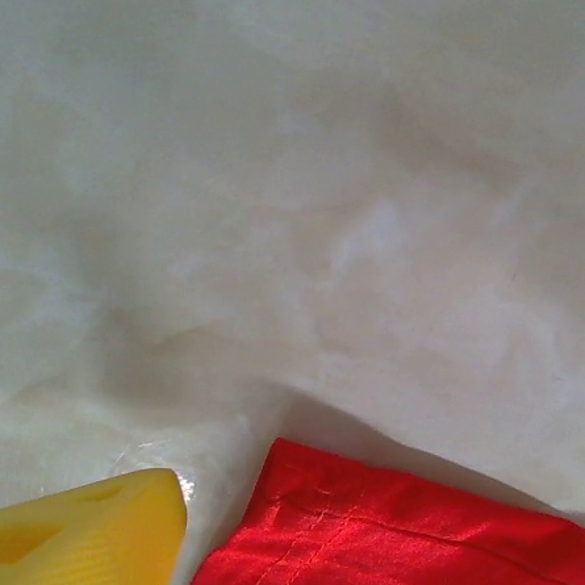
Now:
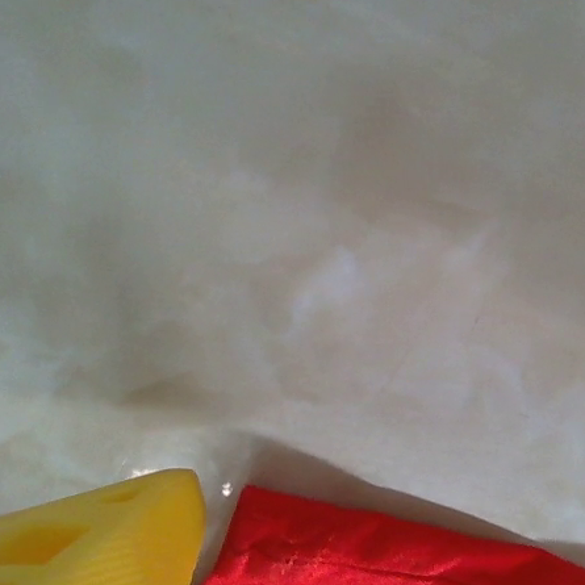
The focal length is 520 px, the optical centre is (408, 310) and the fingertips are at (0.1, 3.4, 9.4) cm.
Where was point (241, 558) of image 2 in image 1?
[271, 508]
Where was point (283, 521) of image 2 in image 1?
[315, 472]
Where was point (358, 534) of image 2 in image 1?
[388, 493]
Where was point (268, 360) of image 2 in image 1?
[305, 309]
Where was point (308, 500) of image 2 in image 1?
[339, 455]
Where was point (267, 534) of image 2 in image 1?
[298, 484]
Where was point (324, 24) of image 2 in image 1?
out of view
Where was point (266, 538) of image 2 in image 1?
[297, 488]
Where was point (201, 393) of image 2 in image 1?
[236, 342]
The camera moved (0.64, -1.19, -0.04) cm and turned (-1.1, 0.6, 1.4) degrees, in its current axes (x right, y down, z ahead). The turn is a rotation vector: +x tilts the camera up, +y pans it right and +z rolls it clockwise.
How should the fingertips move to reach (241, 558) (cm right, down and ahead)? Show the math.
Same point in image 1: (271, 508)
Lens distortion: small
Without the rotation = (271, 508) rotated by (1.1, -0.6, -1.4) degrees = (271, 501)
Shift in y = 501 - 558 = -57 px
Pixels from centre = 501 - 310 = 191 px
Depth = (focal length × move down - pixels from centre × move ahead) / shift = (520 × (-1.19) - 191 × (-0.04)) / (-57) = (-618.8 - (-7.64)) / (-57) = -611.16 / (-57) = 10.7 cm
Right of the camera = (x - centre x) × depth / focal length = (241 - 408) × 10.7 / 520 = -3.4 cm
Down from the camera = (y - centre y) × depth / focal length = (558 - 310) × 10.7 / 520 = 5.1 cm
From the fingertips = (right, down, depth) - fingertips = (-3.4, 5.1, 10.7) - (0.1, 3.4, 9.4) = (-3.5, 1.7, 1.3) cm
Would the fingertips close on that exact spot? no
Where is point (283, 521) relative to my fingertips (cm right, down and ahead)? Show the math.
Same point in image 1: (315, 472)
Lens distortion: small
Without the rotation = (315, 472) rotated by (1.1, -0.6, -1.4) degrees = (314, 464)
Shift in y = 464 - 521 = -57 px
Pixels from centre = 464 - 310 = 154 px
Depth = (focal length × move down - pixels from centre × move ahead) / shift = (520 × (-1.19) - 154 × (-0.04)) / (-57) = (-618.8 - (-6.16)) / (-57) = -612.64 / (-57) = 10.7 cm
Right of the camera = (x - centre x) × depth / focal length = (283 - 408) × 10.7 / 520 = -2.6 cm
Down from the camera = (y - centre y) × depth / focal length = (521 - 310) × 10.7 / 520 = 4.3 cm
From the fingertips = (right, down, depth) - fingertips = (-2.6, 4.3, 10.7) - (0.1, 3.4, 9.4) = (-2.7, 0.9, 1.3) cm
Would the fingertips close on that exact spot? maybe
